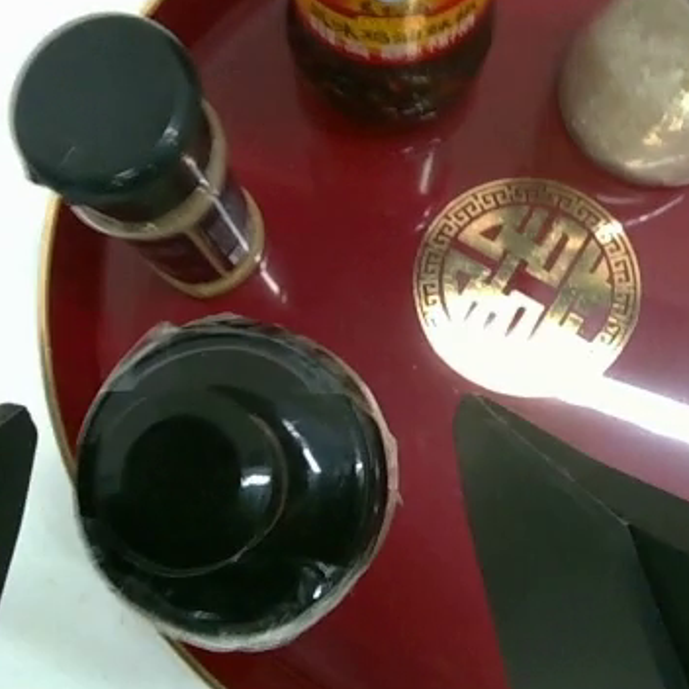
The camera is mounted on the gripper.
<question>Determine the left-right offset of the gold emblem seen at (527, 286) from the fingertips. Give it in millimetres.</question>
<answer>The side-to-side move that centers the gripper on the gold emblem seen at (527, 286) is 87 millimetres to the right.</answer>
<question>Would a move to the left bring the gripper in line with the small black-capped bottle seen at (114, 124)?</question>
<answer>yes</answer>
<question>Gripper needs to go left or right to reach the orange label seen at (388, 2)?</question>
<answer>To bring the tool in line with the orange label seen at (388, 2), nudge it right.</answer>
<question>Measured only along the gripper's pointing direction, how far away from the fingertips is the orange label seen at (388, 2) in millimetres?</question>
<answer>Along the gripper's pointing direction, the orange label seen at (388, 2) lies ahead of the fingertips by 97 millimetres.</answer>
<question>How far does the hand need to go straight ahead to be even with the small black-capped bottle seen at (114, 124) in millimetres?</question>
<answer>Only counting the approach direction, the small black-capped bottle seen at (114, 124) is forward of the fingertip plane by 46 millimetres.</answer>
